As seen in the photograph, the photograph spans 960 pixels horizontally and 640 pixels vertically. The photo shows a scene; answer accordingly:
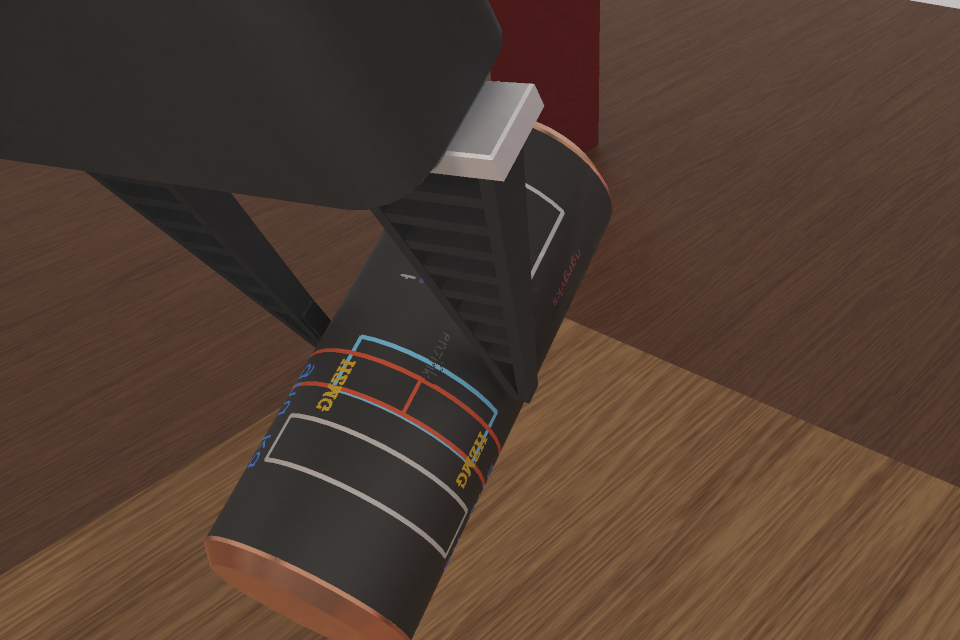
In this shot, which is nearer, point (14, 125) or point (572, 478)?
point (14, 125)

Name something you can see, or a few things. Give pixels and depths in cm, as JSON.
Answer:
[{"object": "can", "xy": [396, 429], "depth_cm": 24.5}]

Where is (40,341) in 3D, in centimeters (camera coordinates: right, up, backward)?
(-96.5, -4.7, -241.3)

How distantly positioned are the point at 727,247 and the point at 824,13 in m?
1.85

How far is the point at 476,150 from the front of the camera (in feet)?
0.56

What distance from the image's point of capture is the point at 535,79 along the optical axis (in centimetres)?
285.2

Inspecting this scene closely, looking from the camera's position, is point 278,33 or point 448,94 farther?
point 448,94

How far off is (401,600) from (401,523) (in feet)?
0.06

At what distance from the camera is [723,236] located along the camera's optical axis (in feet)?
8.74

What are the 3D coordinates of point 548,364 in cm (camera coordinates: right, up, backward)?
(4.9, -3.2, -78.7)

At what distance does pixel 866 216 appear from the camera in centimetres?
271.5

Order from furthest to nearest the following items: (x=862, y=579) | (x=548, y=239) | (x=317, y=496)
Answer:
1. (x=862, y=579)
2. (x=548, y=239)
3. (x=317, y=496)

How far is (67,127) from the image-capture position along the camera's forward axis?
0.19 m

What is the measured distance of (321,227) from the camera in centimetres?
280.5

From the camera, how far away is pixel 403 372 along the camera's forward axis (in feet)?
0.82

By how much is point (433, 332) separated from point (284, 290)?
43mm

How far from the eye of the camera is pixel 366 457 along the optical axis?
9.52 inches

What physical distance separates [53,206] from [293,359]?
109.4 cm
